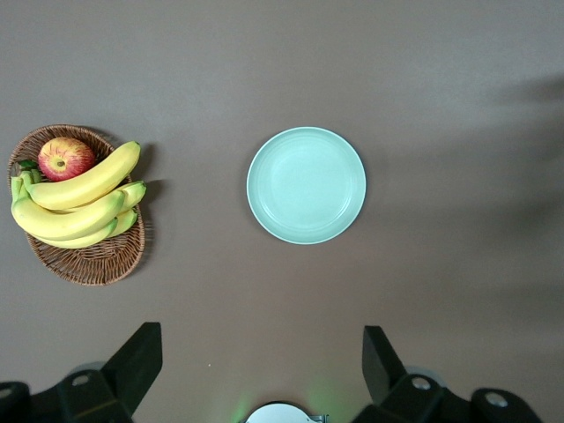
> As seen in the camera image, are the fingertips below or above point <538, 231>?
Below.
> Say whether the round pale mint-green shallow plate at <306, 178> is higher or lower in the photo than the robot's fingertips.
Higher.
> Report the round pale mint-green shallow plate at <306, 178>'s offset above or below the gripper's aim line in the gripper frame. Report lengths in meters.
Up 0.09 m.
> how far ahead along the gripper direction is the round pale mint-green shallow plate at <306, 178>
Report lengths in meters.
Approximately 0.43 m.
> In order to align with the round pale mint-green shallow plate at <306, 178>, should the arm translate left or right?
Right.
